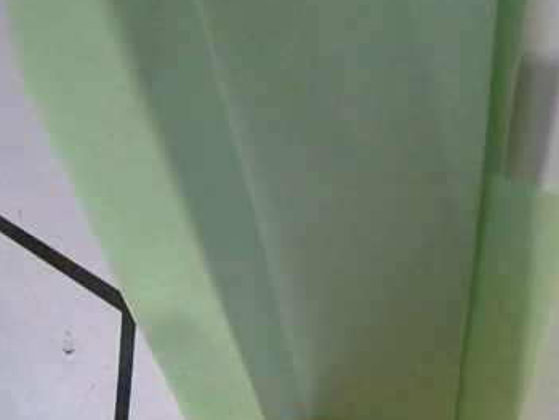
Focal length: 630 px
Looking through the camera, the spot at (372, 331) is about 82 millimetres away.
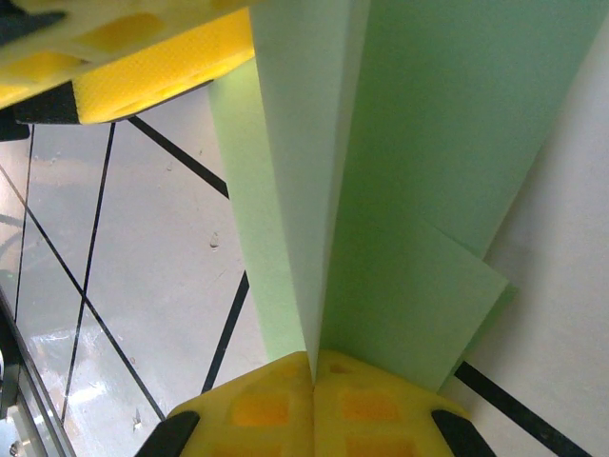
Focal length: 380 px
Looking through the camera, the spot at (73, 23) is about 38 millimetres away.
